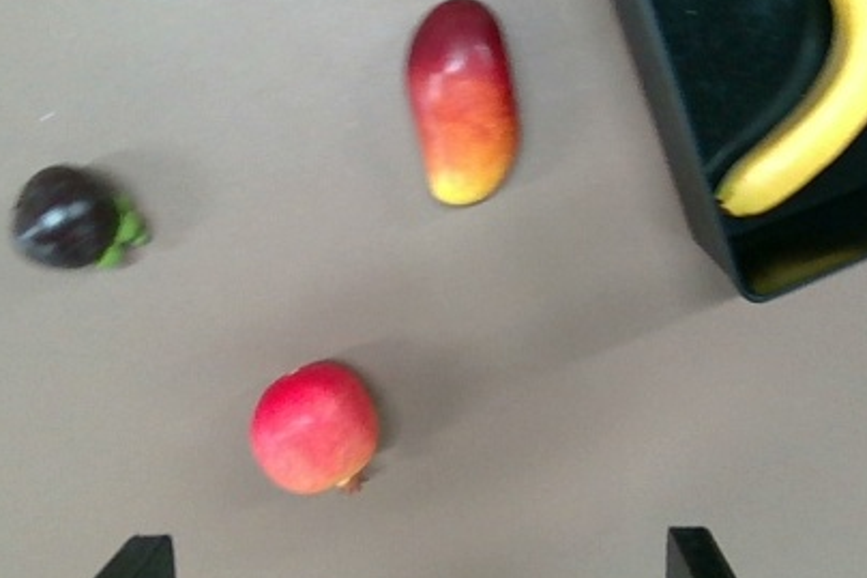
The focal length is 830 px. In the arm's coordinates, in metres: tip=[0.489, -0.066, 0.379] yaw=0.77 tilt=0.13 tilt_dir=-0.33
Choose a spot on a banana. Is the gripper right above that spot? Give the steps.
Banana: pixel (861, 69)
Spot straight below the gripper: (427, 211)
Offset right in the image ≈ 0.260 m
Offset up in the image ≈ 0.085 m
Image right, in the arm's axes = (cos(yaw), sin(yaw)) = (cos(0.77), sin(0.77)) = (0.718, 0.696)
Image up, in the arm's axes = (-sin(yaw), cos(yaw)) = (-0.696, 0.718)
Move = offset right * image right + offset up * image up = 0.260 * (0.718, 0.696) + 0.085 * (-0.696, 0.718) = (0.128, 0.242) m
Goal = tip + move = (0.489, -0.066) + (0.128, 0.242) = (0.617, 0.176) m
Length of the move = sqrt(0.128^2 + 0.242^2) = 0.274 m
Lined up (within 0.02 m)? 0.274 >= 0.02, so no
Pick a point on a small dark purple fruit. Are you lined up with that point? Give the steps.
Small dark purple fruit: pixel (74, 224)
Spot straight below the gripper: (427, 211)
Offset right in the image ≈ -0.203 m
Offset up in the image ≈ 0.009 m
Image right, in the arm's axes = (cos(yaw), sin(yaw)) = (cos(0.77), sin(0.77)) = (0.718, 0.696)
Image up, in the arm's axes = (-sin(yaw), cos(yaw)) = (-0.696, 0.718)
Move = offset right * image right + offset up * image up = -0.203 * (0.718, 0.696) + 0.009 * (-0.696, 0.718) = (-0.152, -0.135) m
Goal = tip + move = (0.489, -0.066) + (-0.152, -0.135) = (0.337, -0.201) m
Length of the move = sqrt((-0.152)^2 + (-0.135)^2) = 0.203 m
Lined up (within 0.02 m)? 0.203 >= 0.02, so no
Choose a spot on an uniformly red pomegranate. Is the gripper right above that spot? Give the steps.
Uniformly red pomegranate: pixel (312, 435)
Spot straight below the gripper: (427, 211)
Offset right in the image ≈ -0.073 m
Offset up in the image ≈ -0.123 m
Image right, in the arm's axes = (cos(yaw), sin(yaw)) = (cos(0.77), sin(0.77)) = (0.718, 0.696)
Image up, in the arm's axes = (-sin(yaw), cos(yaw)) = (-0.696, 0.718)
Move = offset right * image right + offset up * image up = -0.073 * (0.718, 0.696) + (-0.123) * (-0.696, 0.718) = (0.033, -0.139) m
Goal = tip + move = (0.489, -0.066) + (0.033, -0.139) = (0.522, -0.205) m
Length of the move = sqrt(0.033^2 + (-0.139)^2) = 0.143 m
Lined up (within 0.02 m)? 0.143 >= 0.02, so no
